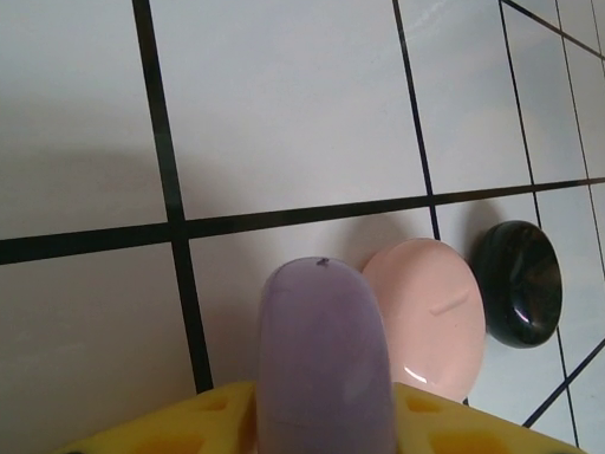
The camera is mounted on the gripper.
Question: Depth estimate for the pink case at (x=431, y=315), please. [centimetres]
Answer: About 12.3 centimetres

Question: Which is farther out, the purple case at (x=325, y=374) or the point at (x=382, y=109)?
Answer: The point at (x=382, y=109)

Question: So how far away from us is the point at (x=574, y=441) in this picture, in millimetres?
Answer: About 229 millimetres

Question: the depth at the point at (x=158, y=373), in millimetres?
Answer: About 90 millimetres

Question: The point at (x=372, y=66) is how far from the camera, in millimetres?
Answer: About 152 millimetres

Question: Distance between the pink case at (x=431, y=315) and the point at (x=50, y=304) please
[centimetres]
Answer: About 8.9 centimetres

